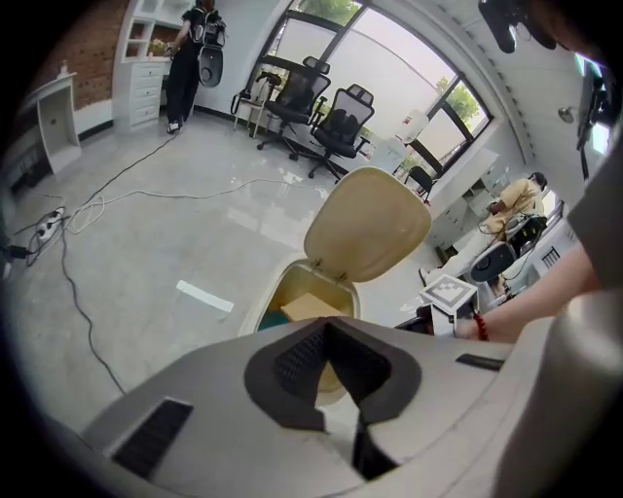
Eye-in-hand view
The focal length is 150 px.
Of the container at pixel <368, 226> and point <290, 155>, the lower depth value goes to the container at pixel <368, 226>.
